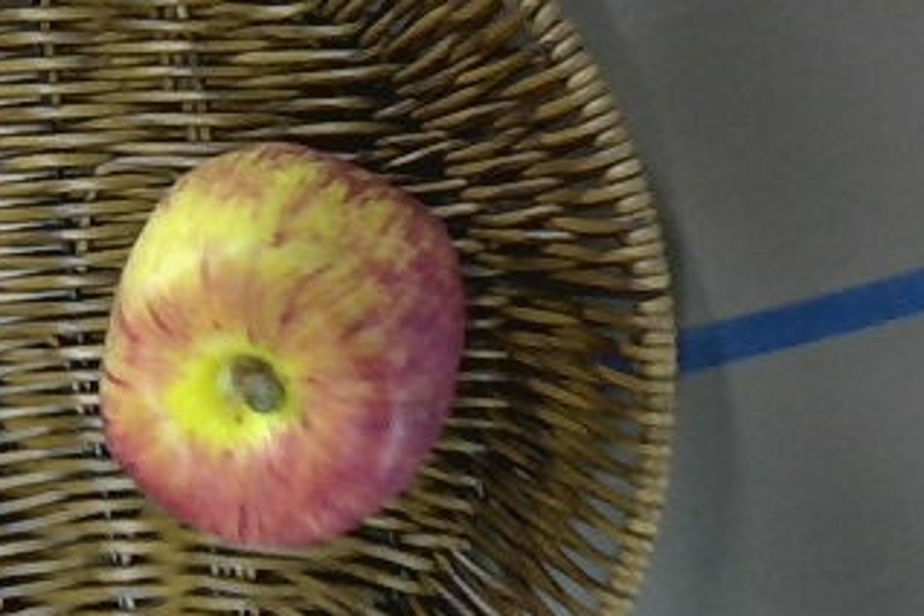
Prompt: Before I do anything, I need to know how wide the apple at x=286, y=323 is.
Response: 0.06 m

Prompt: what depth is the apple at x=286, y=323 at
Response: 0.23 m

